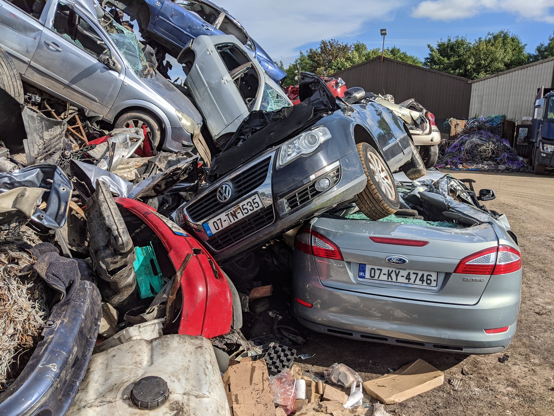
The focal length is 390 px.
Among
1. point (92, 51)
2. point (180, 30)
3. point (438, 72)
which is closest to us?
point (92, 51)

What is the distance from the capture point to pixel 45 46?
18.6 feet

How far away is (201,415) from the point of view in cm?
174

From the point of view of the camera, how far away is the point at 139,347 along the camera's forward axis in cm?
207

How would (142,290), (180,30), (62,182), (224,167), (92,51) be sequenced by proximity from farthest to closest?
(180,30)
(92,51)
(224,167)
(142,290)
(62,182)

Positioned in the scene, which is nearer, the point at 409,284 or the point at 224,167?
the point at 409,284

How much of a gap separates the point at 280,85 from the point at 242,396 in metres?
8.78

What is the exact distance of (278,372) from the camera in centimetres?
282

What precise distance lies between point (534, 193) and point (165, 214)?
8681 mm

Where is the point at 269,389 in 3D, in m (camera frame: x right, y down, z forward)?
(-0.05, 1.12, 2.43)

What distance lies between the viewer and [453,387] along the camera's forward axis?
2.85m

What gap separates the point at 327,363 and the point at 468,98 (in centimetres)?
2331

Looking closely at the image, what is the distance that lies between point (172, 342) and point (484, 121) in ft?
60.3

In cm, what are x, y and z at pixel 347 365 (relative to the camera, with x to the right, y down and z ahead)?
(56, 126, 316)

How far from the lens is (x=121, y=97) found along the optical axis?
617 centimetres

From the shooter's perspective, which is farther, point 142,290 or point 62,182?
point 142,290

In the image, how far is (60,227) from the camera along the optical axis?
2.24 m

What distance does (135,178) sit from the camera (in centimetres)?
482

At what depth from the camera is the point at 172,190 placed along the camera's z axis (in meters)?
4.70

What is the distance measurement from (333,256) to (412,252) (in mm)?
556

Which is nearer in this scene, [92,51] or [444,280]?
[444,280]

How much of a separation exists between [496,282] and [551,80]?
22.2 metres

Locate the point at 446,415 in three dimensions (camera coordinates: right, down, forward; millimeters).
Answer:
(1107, 1348, 2574)
